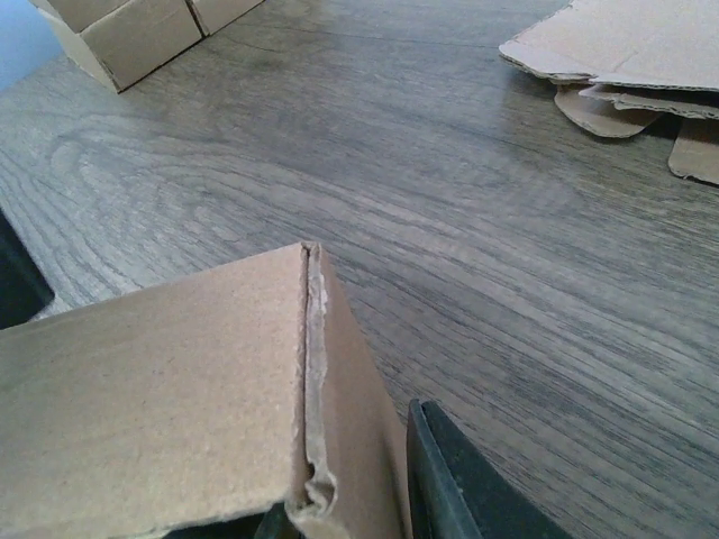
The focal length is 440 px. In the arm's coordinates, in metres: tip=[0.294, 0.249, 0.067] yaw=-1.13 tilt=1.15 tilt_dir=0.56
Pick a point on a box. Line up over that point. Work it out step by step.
Box: pixel (218, 395)
Where the gripper would land: (364, 427)
Offset right in the image ≈ -0.011 m
Offset up in the image ≈ -0.009 m, after correcting for the viewing angle (in raw pixels, the point is above the landing spot)
Image right, in the arm's axes = (cos(yaw), sin(yaw)) = (cos(-1.13), sin(-1.13)) = (0.427, -0.904)
Image up, in the arm's axes = (-sin(yaw), cos(yaw)) = (0.904, 0.427)
Move = offset right · image right + offset up · image up = -0.011 · (0.427, -0.904) + (-0.009) · (0.904, 0.427) = (-0.013, 0.006) m
Goal = tip + move = (0.294, 0.249) + (-0.013, 0.006) = (0.281, 0.255) m
Distance to move = √((-0.013)² + 0.006²) = 0.014 m
Lined up to begin with (within 0.02 m)? 0.014 < 0.02, so yes
